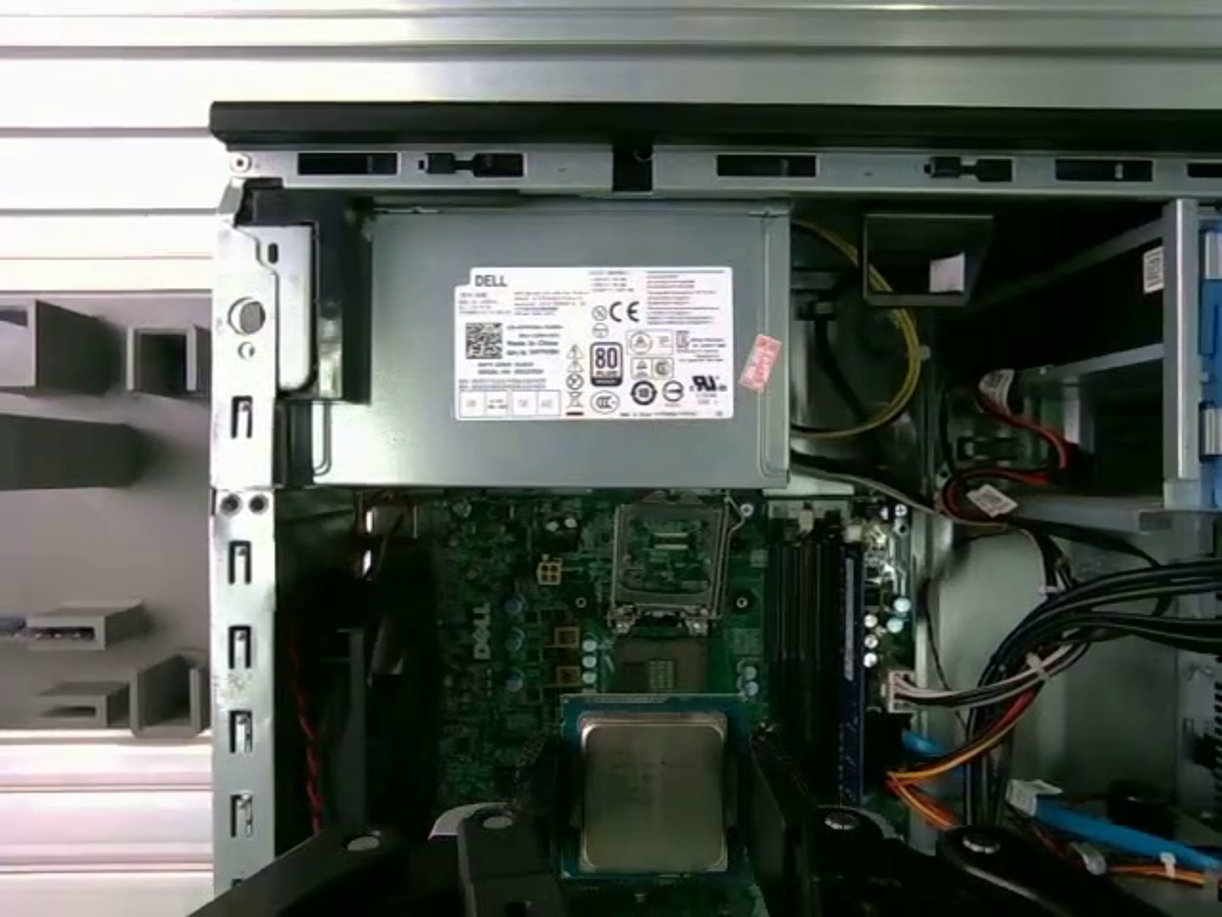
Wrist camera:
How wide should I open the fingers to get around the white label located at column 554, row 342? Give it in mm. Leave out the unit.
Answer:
42
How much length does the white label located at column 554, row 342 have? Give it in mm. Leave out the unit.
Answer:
77
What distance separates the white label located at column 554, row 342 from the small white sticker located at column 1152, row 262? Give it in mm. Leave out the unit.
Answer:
178
